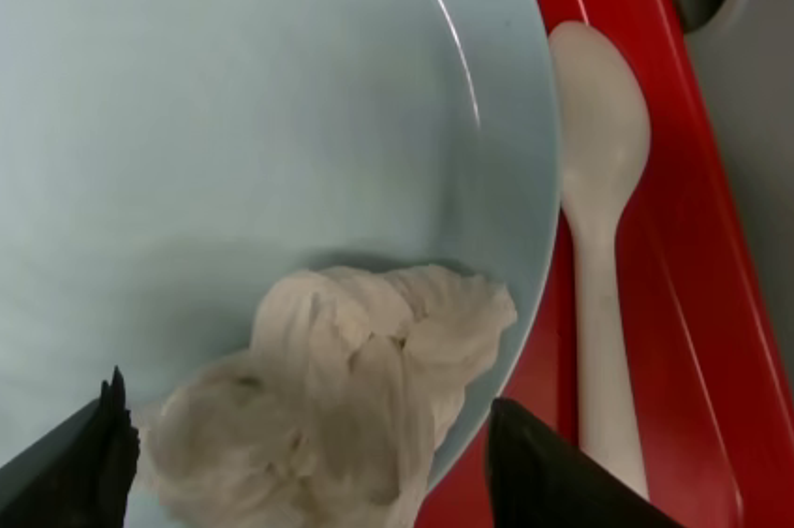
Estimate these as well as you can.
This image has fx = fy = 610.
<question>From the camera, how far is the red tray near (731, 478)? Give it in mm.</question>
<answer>177 mm</answer>
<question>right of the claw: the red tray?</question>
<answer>yes</answer>
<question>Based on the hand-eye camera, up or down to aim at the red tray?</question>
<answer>down</answer>
